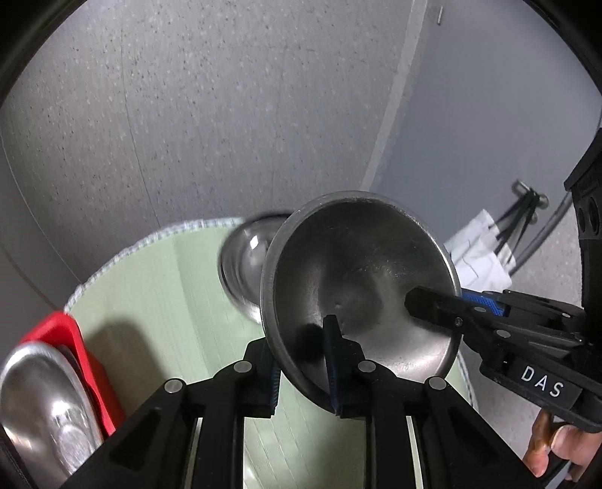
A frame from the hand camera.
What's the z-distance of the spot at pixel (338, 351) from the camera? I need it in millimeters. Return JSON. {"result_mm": 92}
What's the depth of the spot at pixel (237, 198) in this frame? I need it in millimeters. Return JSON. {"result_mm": 1009}
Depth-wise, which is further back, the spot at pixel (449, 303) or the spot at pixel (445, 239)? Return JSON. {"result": "spot at pixel (445, 239)"}
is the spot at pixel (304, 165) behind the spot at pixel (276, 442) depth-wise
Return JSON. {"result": true}
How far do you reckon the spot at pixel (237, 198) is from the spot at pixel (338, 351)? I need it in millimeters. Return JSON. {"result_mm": 1010}
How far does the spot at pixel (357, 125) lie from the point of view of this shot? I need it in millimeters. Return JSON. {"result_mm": 885}
